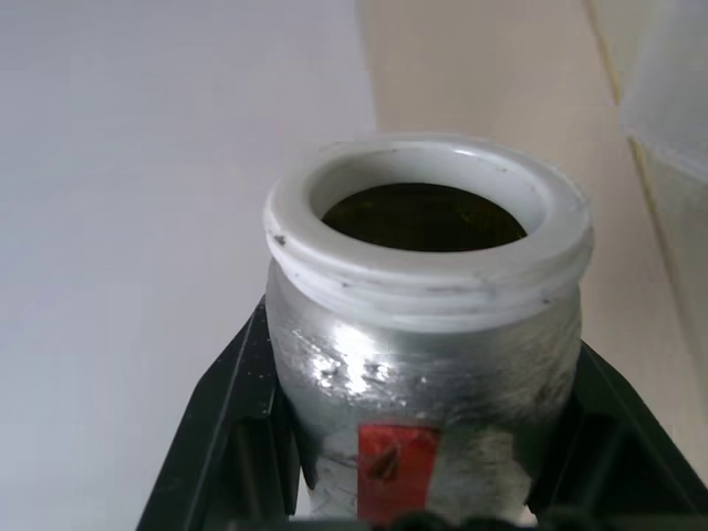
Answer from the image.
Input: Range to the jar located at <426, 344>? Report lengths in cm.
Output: 5.2
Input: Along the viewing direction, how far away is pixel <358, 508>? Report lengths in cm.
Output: 6.5
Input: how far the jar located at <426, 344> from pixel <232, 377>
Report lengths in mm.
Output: 31
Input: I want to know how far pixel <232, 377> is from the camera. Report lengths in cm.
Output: 6.5
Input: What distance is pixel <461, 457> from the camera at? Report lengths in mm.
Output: 58
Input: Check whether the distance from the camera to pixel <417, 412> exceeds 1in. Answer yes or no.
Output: Yes.
